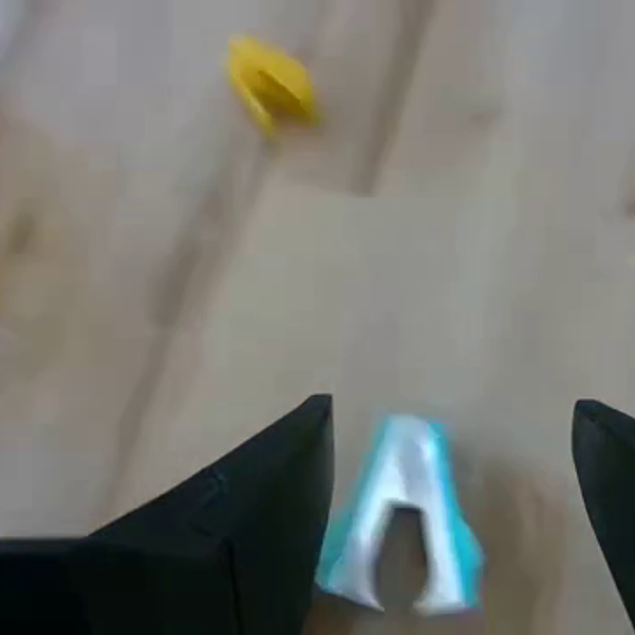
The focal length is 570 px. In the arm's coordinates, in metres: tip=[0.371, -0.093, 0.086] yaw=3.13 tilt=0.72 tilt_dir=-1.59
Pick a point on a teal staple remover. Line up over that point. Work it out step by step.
Teal staple remover: pixel (404, 466)
Going straight down, the gripper lands at: (436, 474)
Offset right in the image ~ -0.010 m
Offset up in the image ~ 0.003 m
Image right, in the arm's axes = (cos(yaw), sin(yaw)) = (cos(3.13), sin(3.13)) = (-1.000, 0.012)
Image up, in the arm's axes = (-sin(yaw), cos(yaw)) = (-0.012, -1.000)
Move = offset right * image right + offset up * image up = -0.010 * (-1.000, 0.012) + 0.003 * (-0.012, -1.000) = (0.010, -0.003) m
Goal = tip + move = (0.371, -0.093) + (0.010, -0.003) = (0.381, -0.096) m
Distance to move = sqrt(0.010**2 + (-0.003)**2) = 0.010 m
Lined up to begin with (within 0.02 m)? 0.010 < 0.02, so yes
